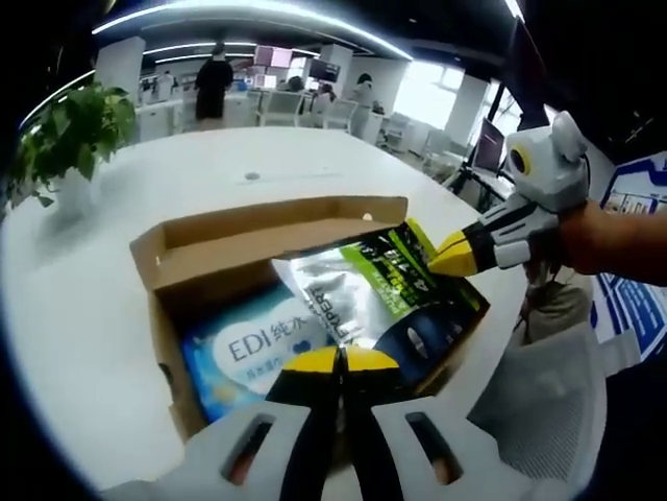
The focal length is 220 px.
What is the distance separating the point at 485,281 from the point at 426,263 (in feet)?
0.950

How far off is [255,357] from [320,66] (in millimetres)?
3938

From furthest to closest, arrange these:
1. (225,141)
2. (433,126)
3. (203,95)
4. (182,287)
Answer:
(433,126) > (203,95) > (225,141) > (182,287)

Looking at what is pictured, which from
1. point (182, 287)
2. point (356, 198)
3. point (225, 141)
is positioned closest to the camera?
point (182, 287)

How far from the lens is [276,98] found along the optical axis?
2.033 m

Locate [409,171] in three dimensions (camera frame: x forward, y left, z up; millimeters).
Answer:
(814, -270, 308)

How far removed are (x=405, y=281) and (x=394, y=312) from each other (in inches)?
1.43

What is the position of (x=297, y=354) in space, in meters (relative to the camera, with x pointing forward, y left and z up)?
(0.166, 0.037, -0.088)

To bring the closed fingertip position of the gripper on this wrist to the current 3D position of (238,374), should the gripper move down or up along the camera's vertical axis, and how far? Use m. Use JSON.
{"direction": "down", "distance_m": 0.051}

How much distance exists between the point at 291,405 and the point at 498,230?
197 millimetres

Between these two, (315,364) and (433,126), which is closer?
(315,364)

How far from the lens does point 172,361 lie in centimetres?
10.3

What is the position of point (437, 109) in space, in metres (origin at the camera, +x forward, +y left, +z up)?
(3.903, -2.162, 3.155)

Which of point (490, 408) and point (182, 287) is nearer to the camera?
point (182, 287)

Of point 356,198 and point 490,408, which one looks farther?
point 356,198

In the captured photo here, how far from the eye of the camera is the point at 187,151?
1.750 ft

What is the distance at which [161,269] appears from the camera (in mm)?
157

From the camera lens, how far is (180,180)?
1.314ft

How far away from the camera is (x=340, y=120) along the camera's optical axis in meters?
2.855

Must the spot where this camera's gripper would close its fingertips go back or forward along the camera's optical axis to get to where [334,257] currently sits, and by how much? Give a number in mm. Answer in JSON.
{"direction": "forward", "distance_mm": 48}

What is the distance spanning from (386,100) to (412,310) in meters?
5.836

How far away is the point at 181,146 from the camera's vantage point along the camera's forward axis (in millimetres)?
564

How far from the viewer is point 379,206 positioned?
323mm

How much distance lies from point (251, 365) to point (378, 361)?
119 millimetres

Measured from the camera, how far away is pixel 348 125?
2.969m

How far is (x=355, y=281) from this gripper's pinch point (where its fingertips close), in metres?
0.047

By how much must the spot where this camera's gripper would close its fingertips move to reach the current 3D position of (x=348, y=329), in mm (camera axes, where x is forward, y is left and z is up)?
(15, -7, -3)
